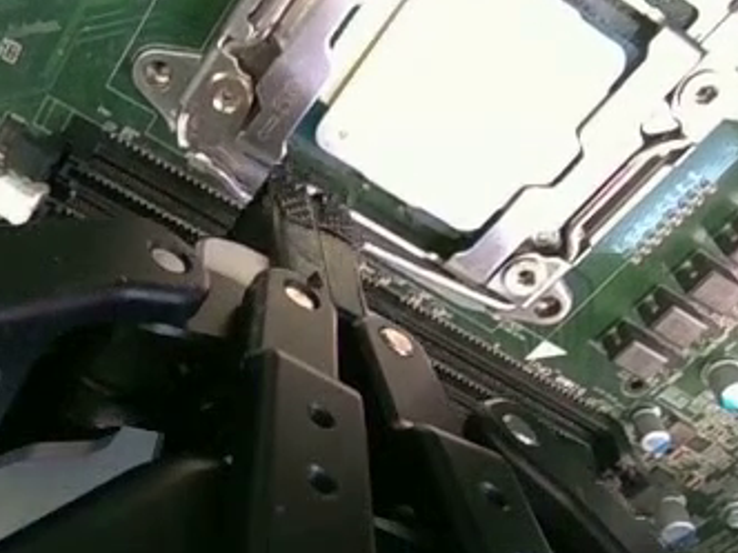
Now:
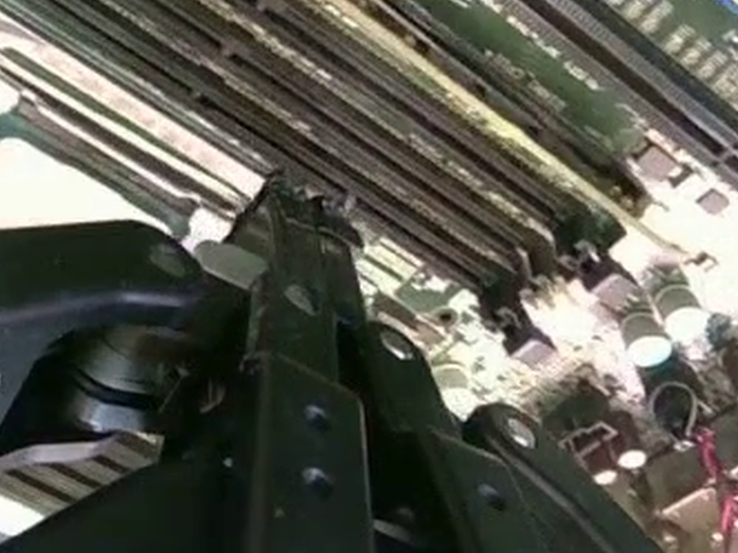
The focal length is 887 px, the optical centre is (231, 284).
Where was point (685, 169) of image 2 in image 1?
out of view
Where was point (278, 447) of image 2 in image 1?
on the gripper
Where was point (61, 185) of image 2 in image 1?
[507, 6]
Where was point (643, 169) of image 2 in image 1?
out of view
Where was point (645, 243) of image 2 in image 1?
out of view
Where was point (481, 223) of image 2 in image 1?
out of view
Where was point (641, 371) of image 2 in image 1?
out of view
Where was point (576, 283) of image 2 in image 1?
out of view
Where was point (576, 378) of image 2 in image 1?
out of view
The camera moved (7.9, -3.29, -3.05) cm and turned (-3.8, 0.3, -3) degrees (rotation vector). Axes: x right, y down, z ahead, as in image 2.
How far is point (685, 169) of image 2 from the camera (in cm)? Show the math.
Match in image 1: out of view, so can't triangulate
Depth ≈ 16.2 cm
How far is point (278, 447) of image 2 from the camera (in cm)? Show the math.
Match in image 1: it moves with the camera, so can't triangulate
Depth ≈ 8.3 cm
